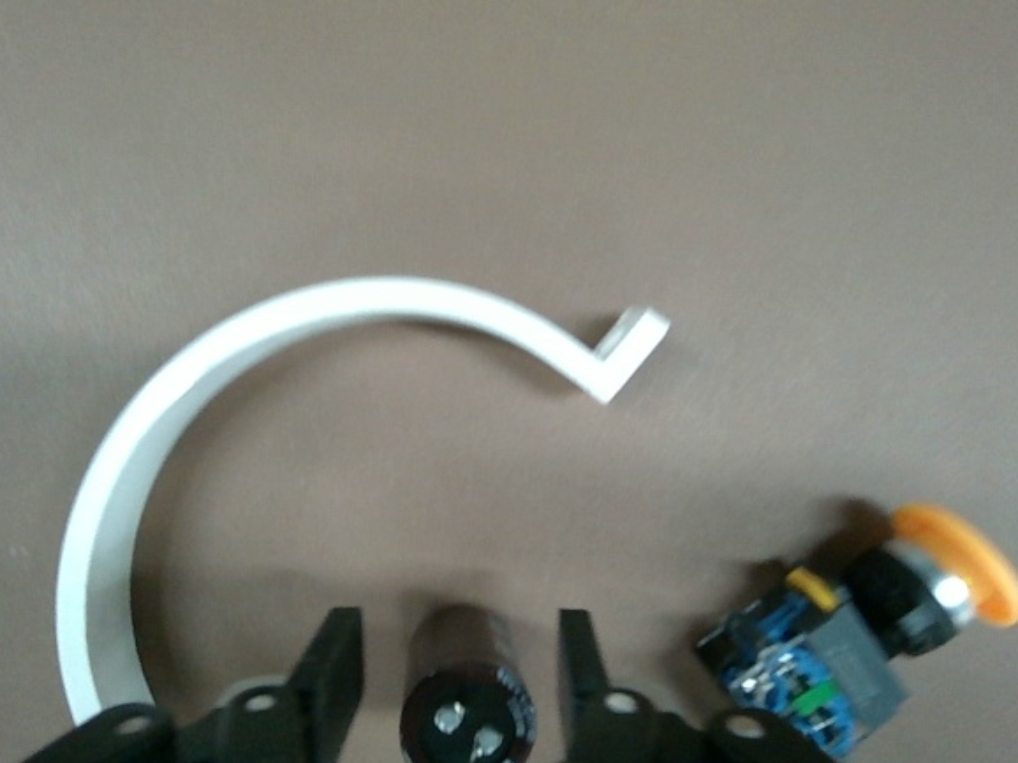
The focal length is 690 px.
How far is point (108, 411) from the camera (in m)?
0.18
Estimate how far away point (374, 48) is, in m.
0.18
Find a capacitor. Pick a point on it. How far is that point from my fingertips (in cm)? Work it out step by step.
Where the fingertips would meet: at (457, 671), depth ≈ 16.4 cm
Capacitor: at (469, 721), depth ≈ 14.2 cm
Ahead = object depth − fingertip depth = 14.2 − 16.4 = -2.2 cm
Right of the fingertips ≈ 0.4 cm
Down from the fingertips ≈ 0.2 cm
Total distance = √(ahead² + right² + down²) = √((-2.2)² + 0.4² + 0.2²) = 2.2 cm
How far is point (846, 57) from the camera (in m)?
0.19
